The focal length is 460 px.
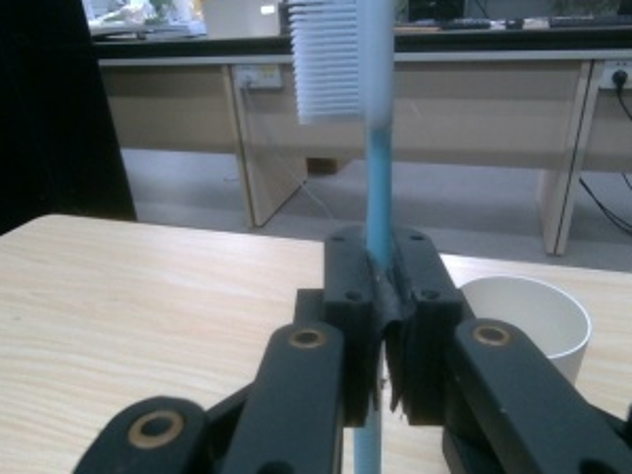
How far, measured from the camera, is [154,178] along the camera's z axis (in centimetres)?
246.3

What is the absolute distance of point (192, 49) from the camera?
1227 mm

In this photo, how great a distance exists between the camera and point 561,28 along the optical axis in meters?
1.014

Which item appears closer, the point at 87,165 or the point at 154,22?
the point at 87,165

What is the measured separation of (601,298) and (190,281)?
0.397 metres

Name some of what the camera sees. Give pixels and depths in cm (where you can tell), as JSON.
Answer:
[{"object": "mug", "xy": [529, 319], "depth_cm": 28.1}, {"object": "blue toothbrush", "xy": [371, 192]}]

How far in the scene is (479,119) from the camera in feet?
4.439

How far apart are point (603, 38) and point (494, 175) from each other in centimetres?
116.8

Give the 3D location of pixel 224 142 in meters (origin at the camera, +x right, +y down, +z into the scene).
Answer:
(-0.333, -0.347, 1.686)

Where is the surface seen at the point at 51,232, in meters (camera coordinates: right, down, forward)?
(-0.345, -0.006, 0.609)

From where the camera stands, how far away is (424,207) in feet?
6.209

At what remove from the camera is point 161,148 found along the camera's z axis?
1.790 metres

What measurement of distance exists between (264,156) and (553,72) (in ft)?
3.359

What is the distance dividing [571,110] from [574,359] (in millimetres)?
1287

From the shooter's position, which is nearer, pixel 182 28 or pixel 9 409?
pixel 9 409

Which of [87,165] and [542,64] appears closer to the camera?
[542,64]

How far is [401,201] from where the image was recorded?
1.962 meters

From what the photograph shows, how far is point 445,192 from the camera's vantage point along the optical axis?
6.536 ft
